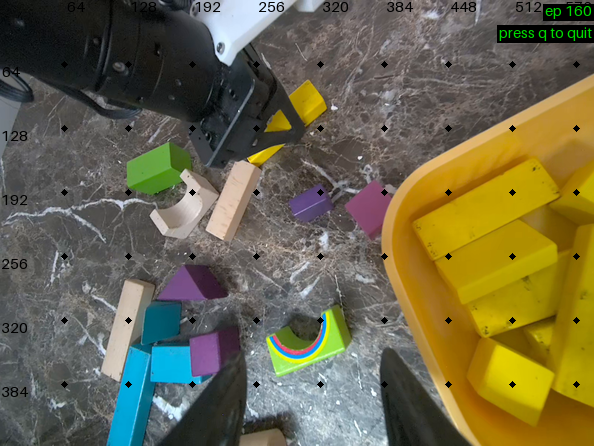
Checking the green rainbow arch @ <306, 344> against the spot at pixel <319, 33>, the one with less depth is the green rainbow arch @ <306, 344>.
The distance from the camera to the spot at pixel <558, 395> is 14.4 cm.
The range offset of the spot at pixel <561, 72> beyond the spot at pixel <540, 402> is 4.9 cm.
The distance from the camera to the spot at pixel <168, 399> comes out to 25.4 cm.
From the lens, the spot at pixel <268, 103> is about 17.2 cm away.
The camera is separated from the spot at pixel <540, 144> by 16.2 cm.
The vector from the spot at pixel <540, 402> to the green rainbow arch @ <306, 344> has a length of 14.4 cm.
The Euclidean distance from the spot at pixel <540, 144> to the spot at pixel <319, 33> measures 22.4 cm.
